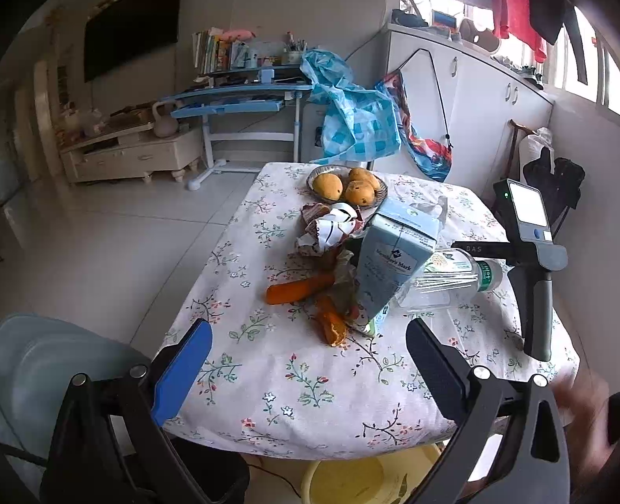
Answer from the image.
farther from viewpoint the point at (470, 374) vs the point at (457, 127): the point at (457, 127)
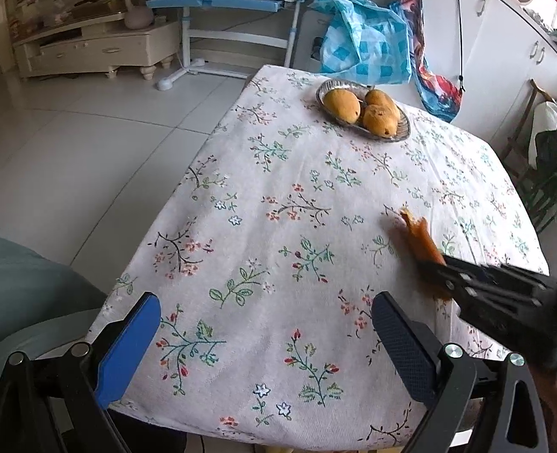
farther from viewpoint the point at (142, 251) vs the point at (123, 213): the point at (123, 213)
